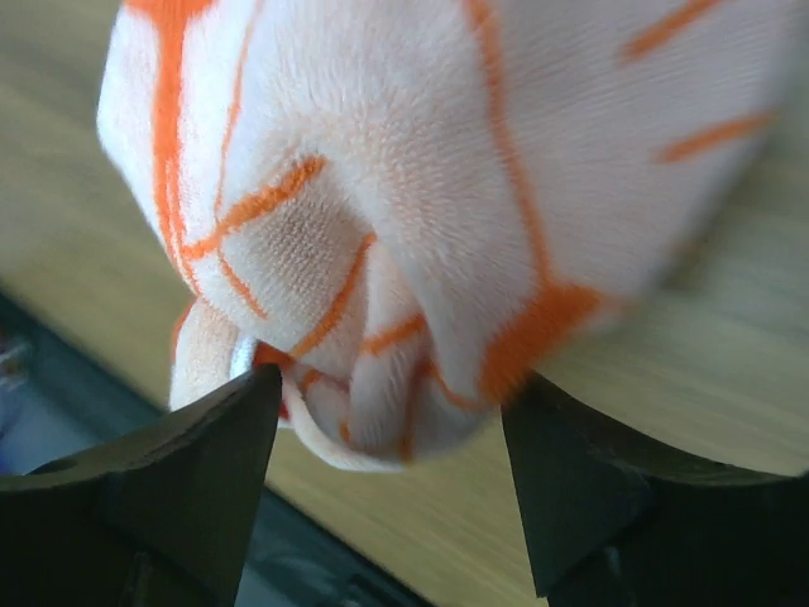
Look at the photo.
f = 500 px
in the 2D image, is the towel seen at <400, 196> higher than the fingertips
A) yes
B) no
A) yes
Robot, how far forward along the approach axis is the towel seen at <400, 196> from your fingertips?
6 millimeters
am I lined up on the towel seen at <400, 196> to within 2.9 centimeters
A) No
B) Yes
A) No
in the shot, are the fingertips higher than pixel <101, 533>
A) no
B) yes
B) yes
